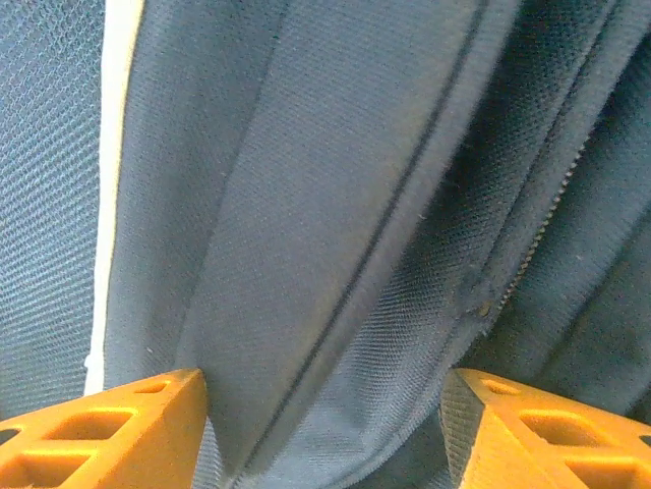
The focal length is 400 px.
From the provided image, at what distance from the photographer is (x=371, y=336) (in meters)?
0.093

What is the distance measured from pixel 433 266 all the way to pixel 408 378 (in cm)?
2.9

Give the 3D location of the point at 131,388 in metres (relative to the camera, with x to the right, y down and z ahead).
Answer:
(-0.039, 0.029, 0.079)

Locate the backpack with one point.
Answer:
(336, 204)

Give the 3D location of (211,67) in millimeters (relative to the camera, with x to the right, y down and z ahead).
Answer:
(-22, -33, 75)

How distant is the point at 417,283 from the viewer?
3.36 inches

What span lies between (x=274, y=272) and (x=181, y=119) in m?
0.036

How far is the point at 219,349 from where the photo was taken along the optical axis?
0.091 meters

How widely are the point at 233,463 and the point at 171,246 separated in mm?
55

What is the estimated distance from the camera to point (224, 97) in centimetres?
7.6

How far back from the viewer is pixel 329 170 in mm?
72

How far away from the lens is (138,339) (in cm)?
10.4

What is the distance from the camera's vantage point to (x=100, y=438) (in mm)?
73

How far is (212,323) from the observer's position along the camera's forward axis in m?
0.090

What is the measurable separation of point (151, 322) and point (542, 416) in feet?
0.294
